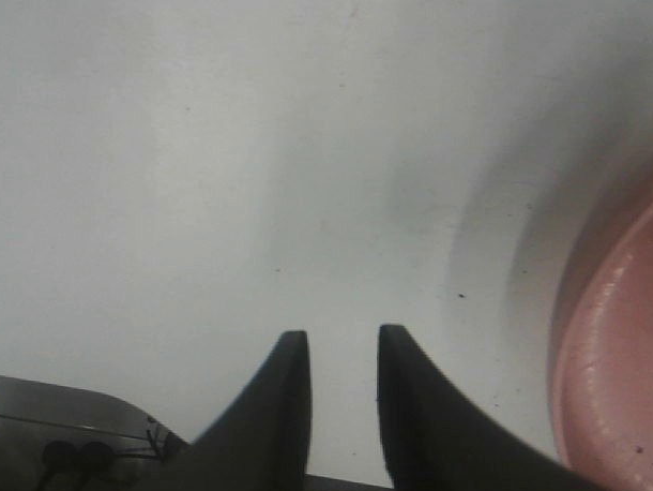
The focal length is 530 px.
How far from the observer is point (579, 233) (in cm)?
19.6

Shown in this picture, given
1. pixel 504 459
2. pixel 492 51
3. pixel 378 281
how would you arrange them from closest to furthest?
pixel 504 459 < pixel 492 51 < pixel 378 281

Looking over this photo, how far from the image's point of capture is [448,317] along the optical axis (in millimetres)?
209

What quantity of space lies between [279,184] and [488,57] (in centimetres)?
8.3

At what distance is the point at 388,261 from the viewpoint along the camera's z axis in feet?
0.661

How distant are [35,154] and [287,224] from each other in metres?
0.092

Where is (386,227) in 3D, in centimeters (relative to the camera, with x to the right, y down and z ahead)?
(2.2, -0.7, 19.7)

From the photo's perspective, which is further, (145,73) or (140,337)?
(140,337)

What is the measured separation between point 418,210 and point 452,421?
12.1 centimetres

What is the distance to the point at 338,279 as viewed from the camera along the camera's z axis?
0.205 meters

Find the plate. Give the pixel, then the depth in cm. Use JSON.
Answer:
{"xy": [621, 345], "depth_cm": 20.9}

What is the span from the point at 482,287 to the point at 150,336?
5.20 inches

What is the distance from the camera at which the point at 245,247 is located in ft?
0.661

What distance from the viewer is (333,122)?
0.184 metres

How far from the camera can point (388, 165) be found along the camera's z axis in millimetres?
188

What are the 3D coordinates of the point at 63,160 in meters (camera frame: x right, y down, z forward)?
(-0.093, -0.030, 0.191)

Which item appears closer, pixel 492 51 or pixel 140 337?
pixel 492 51

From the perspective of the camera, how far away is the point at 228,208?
0.644 feet
